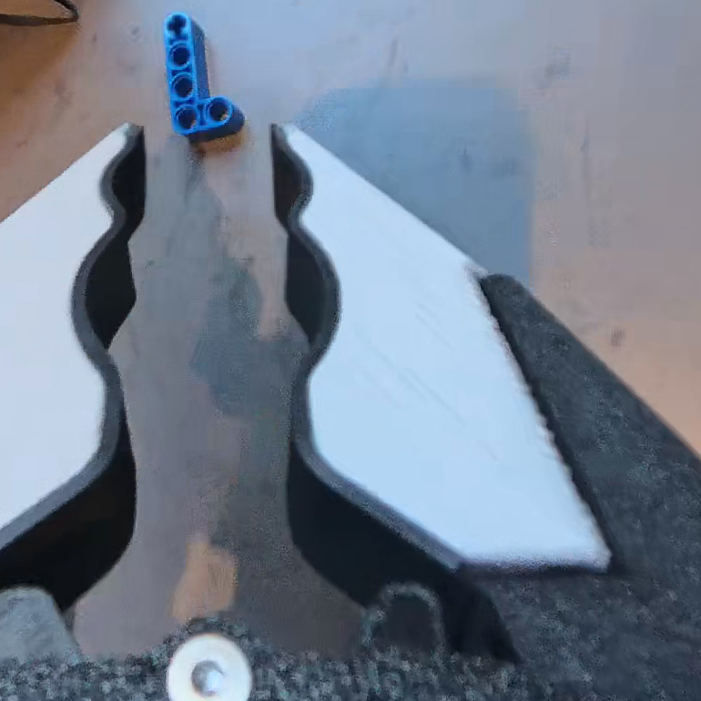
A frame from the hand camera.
the spot at pixel (0, 340) z distance from camera: 81 mm
the spot at pixel (636, 626) z distance from camera: 69 mm
the spot at pixel (263, 24) z distance from camera: 163 mm
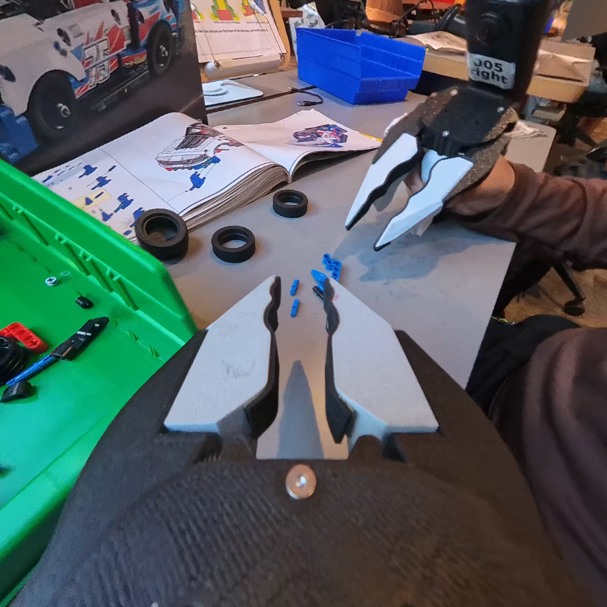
the spot at pixel (539, 292) z distance from camera: 1257 mm
the spot at pixel (73, 188) z distance from camera: 282 mm
the spot at pixel (226, 335) z distance from camera: 91 mm
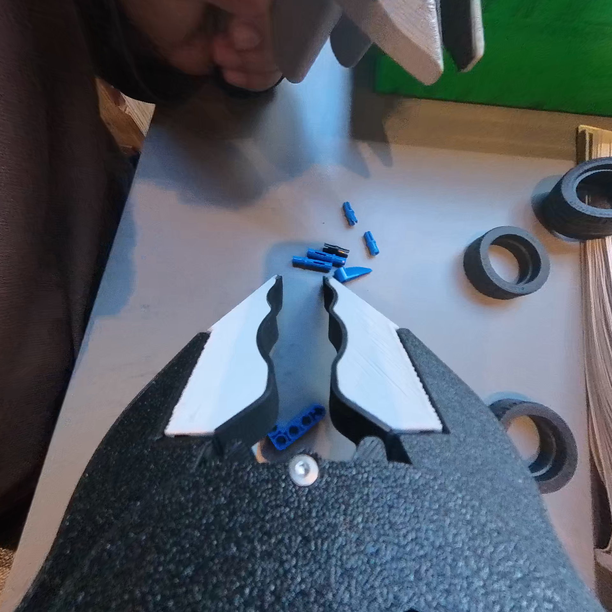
the spot at pixel (598, 412) z distance from camera: 141 mm
the spot at pixel (58, 522) z distance from camera: 125 mm
the spot at pixel (313, 277) z distance from camera: 157 mm
